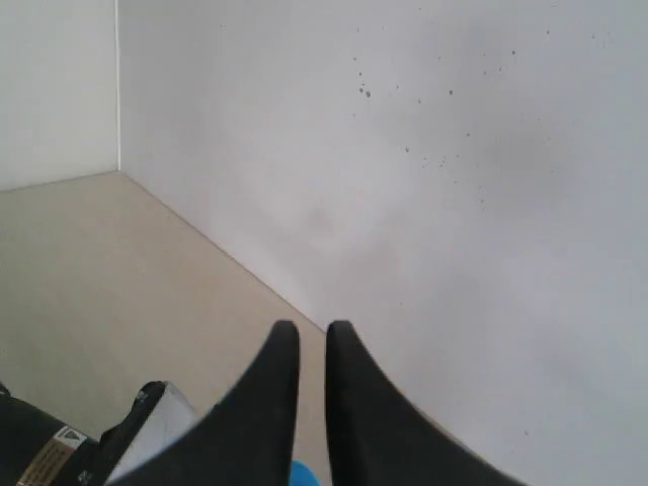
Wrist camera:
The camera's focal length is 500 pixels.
At what distance from the camera does the white wall at x=456, y=182 appear in cm? -> 45.1 cm
How far is the spot at pixel x=256, y=244 beyond the spot at pixel x=107, y=461 as seen from the camera in cm? -> 45.4 cm
What's the depth to the spot at pixel x=123, y=426 in cm? -> 26.5 cm
Depth to the spot at pixel x=600, y=91, please. (Unit: cm) -> 34.7 cm
What depth does the camera see the spot at pixel x=438, y=449 at in cm? -> 6.8 cm
Give me the range from the camera to the spot at pixel x=249, y=21. (Unit: cm) -> 58.3 cm
what is distance of the spot at pixel x=272, y=276 to the camera
(Unit: cm) -> 69.8 cm
